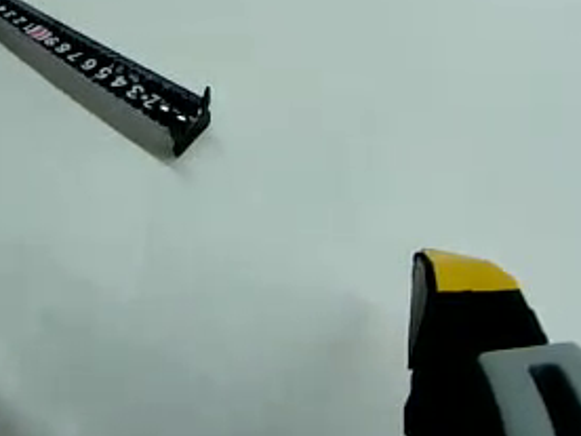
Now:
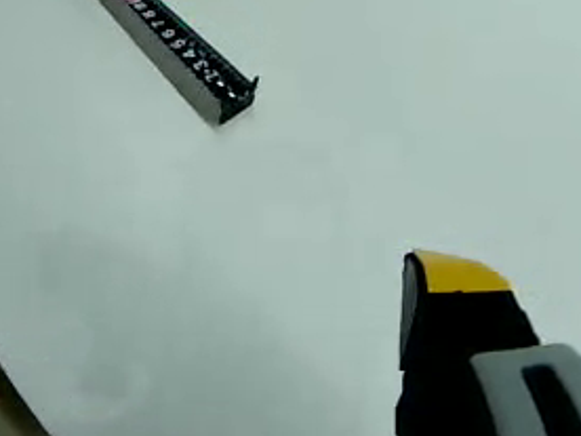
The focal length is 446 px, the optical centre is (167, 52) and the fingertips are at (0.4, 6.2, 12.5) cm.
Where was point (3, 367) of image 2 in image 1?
out of view
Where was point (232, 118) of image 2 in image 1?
[188, 147]
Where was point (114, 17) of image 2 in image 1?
[25, 61]
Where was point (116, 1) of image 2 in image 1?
[24, 42]
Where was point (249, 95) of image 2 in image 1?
[203, 114]
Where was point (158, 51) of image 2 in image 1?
[82, 87]
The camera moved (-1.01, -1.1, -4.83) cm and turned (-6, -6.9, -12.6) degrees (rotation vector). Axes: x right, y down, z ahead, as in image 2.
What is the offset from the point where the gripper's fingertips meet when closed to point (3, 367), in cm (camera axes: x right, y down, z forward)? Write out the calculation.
Same point in image 1: out of view, so can't triangulate
Depth by eye ≈ 15.6 cm
Right of the camera ≈ -7.5 cm
Down from the camera ≈ 14.4 cm
From the fingertips = (right, down, depth) - fingertips = (-7.5, 14.4, 15.6) - (0.4, 6.2, 12.5) = (-7.9, 8.2, 3.1) cm
Between the fingers? no
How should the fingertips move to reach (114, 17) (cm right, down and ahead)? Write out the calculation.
Same point in image 1: (25, 61)
Lens distortion: small
Corrected for the turn = (25, 61) rotated by (6, 6.9, 12.6) degrees = (88, -10)
Parallax in y = -10 - 17 = -27 px
Pixels from centre = -10 - 52 = -62 px
Depth = (focal length * move down - pixels from centre * move ahead) / parallax = (446 * (-1.1) - (-62) * (-4.83)) / (-27) = (-490.6 - 299.46) / (-27) = -790.06 / (-27) = 29.3 cm
Right of the camera = (x - centre x) * depth / focal length = (114 - 167) * 29.3 / 446 = -3.5 cm
Down from the camera = (y - centre y) * depth / focal length = (17 - 52) * 29.3 / 446 = -2.3 cm
From the fingertips = (right, down, depth) - fingertips = (-3.5, -2.3, 29.3) - (0.4, 6.2, 12.5) = (-3.9, -8.5, 16.8) cm
Between the fingers? no
